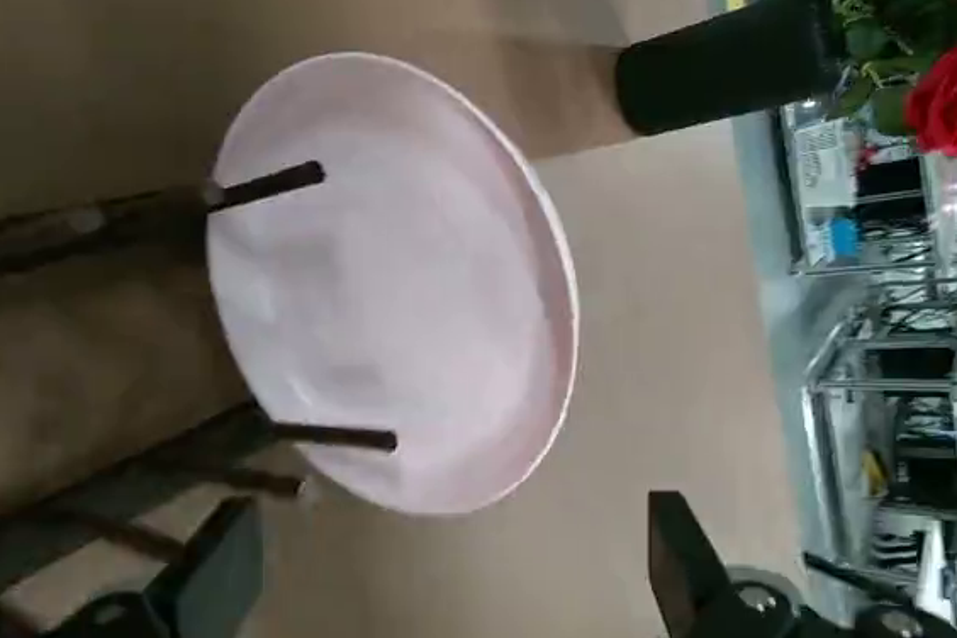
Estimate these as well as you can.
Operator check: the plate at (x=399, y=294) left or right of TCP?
left
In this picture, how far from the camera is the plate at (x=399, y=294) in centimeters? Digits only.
26.3
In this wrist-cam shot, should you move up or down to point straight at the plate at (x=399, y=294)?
up
